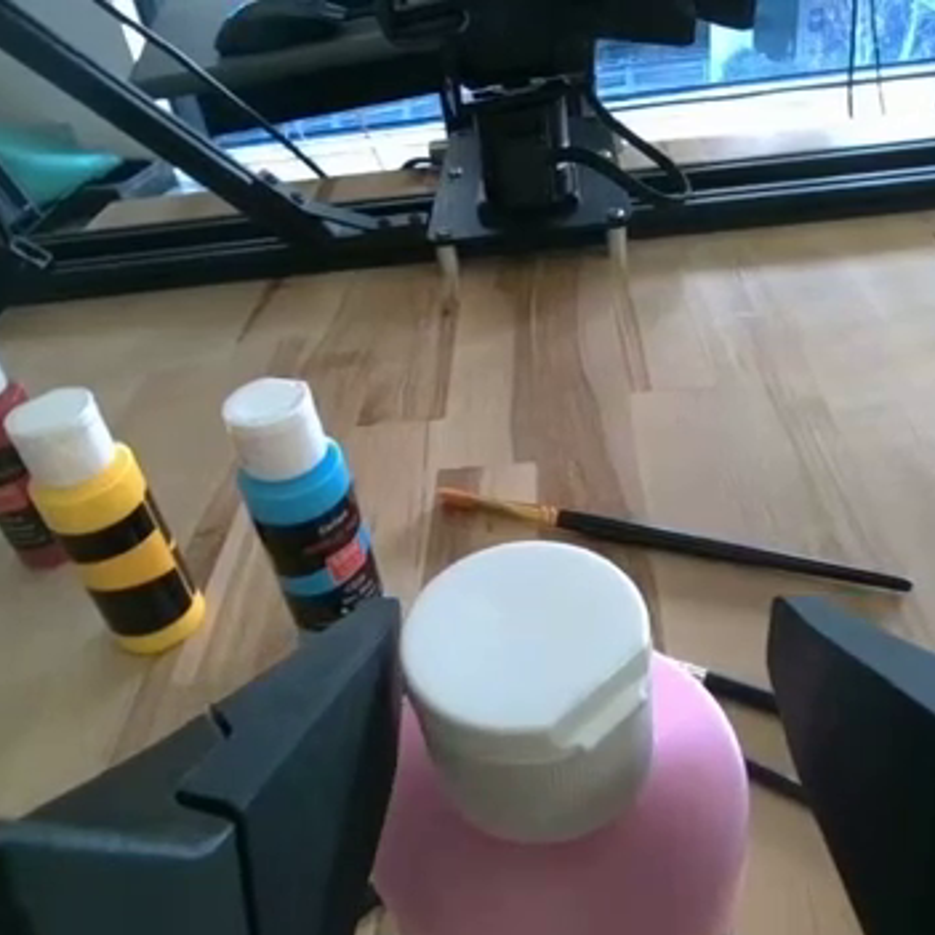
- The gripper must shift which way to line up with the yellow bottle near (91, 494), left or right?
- left
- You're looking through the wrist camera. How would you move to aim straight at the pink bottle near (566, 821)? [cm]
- left 0.6 cm; down 1.2 cm
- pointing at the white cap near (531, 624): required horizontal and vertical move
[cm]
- left 0.9 cm; up 0.9 cm
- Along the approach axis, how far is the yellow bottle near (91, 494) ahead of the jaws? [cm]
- 15.9 cm
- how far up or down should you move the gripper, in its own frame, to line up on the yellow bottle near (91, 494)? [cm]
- down 4.5 cm
